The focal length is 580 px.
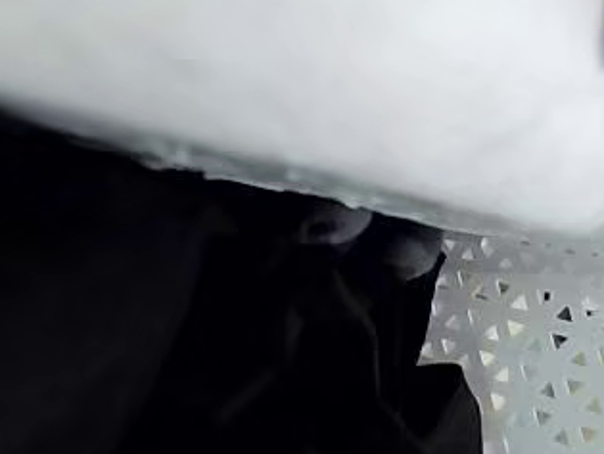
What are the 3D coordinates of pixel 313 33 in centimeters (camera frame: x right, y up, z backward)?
(0.1, 2.7, -7.9)

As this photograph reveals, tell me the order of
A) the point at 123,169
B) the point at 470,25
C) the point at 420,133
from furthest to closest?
the point at 123,169 → the point at 420,133 → the point at 470,25

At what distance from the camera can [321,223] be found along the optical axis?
0.128 metres

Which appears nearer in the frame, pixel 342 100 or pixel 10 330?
pixel 342 100

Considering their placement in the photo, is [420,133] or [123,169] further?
[123,169]

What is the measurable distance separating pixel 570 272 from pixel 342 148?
136mm

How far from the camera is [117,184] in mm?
104

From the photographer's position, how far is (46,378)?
11.5cm

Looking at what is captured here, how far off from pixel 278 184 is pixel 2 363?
0.055m

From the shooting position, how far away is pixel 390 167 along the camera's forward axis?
3.67 inches

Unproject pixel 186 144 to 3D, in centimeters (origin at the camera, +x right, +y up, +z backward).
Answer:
(-1.8, 1.4, -9.9)

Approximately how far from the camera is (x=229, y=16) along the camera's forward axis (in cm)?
7.8

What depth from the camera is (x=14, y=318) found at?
0.112 metres

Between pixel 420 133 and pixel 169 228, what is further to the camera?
pixel 169 228

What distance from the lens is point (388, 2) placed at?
6.7 centimetres

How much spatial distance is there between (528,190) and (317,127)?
0.046 meters

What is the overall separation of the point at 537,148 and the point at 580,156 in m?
0.016

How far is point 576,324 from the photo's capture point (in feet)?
0.610

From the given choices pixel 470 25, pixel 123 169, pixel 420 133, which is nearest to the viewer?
pixel 470 25

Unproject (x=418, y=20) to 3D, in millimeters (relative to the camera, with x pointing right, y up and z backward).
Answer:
(13, 24, -65)

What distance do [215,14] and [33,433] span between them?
0.081 meters

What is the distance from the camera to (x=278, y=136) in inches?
3.53
